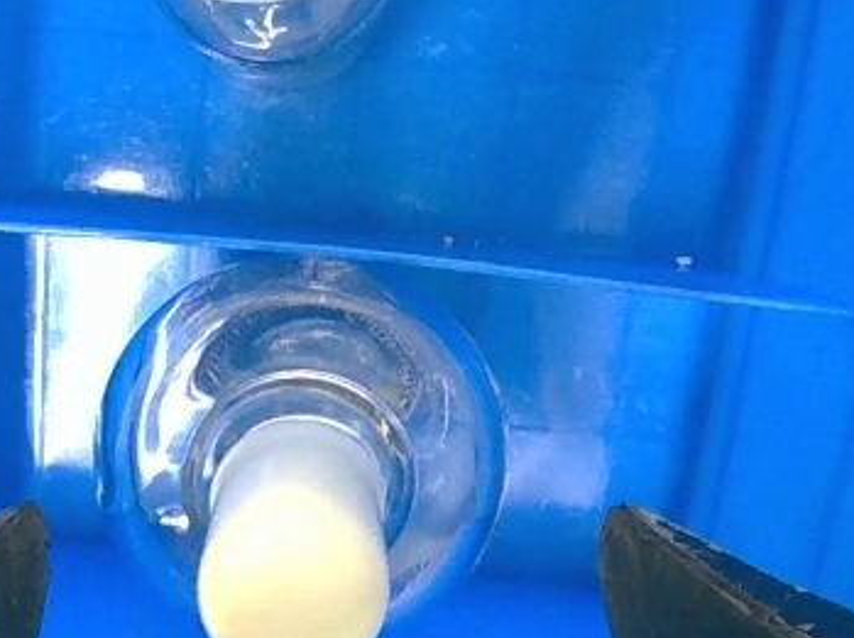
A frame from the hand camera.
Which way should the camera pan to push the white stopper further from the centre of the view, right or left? Right.
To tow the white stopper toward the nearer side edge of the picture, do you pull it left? Yes.
